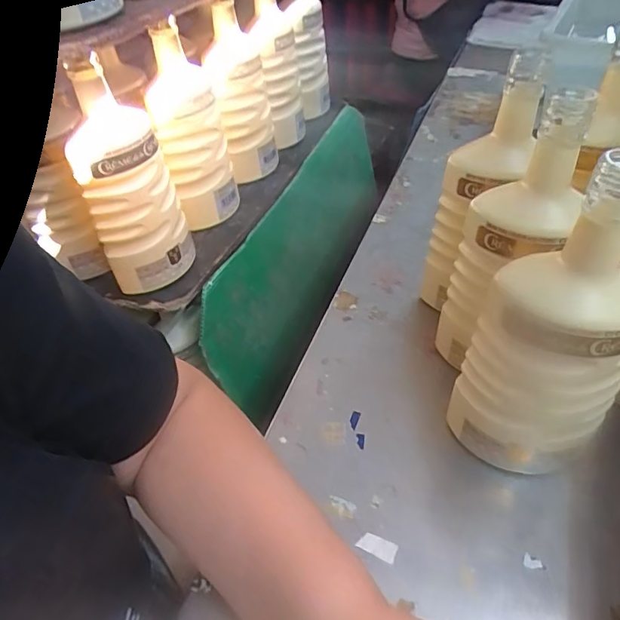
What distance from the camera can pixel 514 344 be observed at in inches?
13.28

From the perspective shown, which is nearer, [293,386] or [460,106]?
[293,386]

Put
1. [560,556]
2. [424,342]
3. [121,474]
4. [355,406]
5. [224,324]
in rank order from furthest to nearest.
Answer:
[224,324], [424,342], [355,406], [560,556], [121,474]

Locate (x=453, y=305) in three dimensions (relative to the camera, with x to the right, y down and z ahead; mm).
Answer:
(131, -4, 453)

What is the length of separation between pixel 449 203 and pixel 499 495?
9.94 inches

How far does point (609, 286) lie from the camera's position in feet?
0.944

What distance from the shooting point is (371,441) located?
43.1cm

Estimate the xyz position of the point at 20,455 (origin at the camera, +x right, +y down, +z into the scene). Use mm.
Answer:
(-135, 68, 232)

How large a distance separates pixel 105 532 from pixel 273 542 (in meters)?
0.099

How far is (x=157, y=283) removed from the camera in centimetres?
55.2

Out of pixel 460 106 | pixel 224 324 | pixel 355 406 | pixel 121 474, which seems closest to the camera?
pixel 121 474

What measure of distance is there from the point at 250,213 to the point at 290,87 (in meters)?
0.186

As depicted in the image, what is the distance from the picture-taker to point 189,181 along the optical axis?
0.574 meters

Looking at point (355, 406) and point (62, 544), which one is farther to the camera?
point (355, 406)

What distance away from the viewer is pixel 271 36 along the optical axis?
0.616 m

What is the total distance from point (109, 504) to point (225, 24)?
50.1 cm

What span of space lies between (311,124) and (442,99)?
0.744ft

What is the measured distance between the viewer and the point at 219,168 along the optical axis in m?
0.590

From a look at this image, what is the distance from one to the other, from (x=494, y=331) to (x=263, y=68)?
45.8cm

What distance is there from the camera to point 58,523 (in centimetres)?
24.5

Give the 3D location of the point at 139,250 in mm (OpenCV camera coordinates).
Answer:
(-177, -62, 515)

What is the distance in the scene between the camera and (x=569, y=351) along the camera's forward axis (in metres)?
0.313

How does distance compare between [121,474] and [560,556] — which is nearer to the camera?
[121,474]
